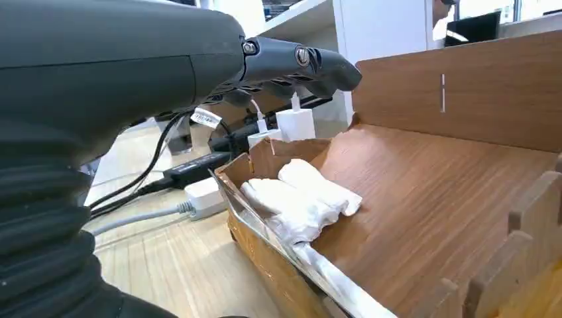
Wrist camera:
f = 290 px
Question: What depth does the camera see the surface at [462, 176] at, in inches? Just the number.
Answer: 6.5

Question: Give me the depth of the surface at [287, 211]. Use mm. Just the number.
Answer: 196

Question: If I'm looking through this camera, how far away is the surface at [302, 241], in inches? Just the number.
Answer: 7.1

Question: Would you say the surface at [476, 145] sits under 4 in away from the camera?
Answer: No.

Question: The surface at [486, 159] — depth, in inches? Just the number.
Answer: 6.6

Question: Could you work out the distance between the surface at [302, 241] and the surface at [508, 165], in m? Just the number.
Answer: 0.124

